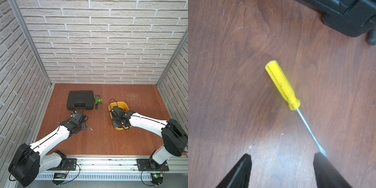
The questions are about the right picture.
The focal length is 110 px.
Which side of the fingers is the yellow-handled flat-blade screwdriver @ (288, 96) on, and how far over? [cm]
Answer:
Maybe 0.7 centimetres right.
Would a 3 centimetres advance of the TCP along its approach vector fall short of the yellow-handled flat-blade screwdriver @ (288, 96)?
Answer:
yes
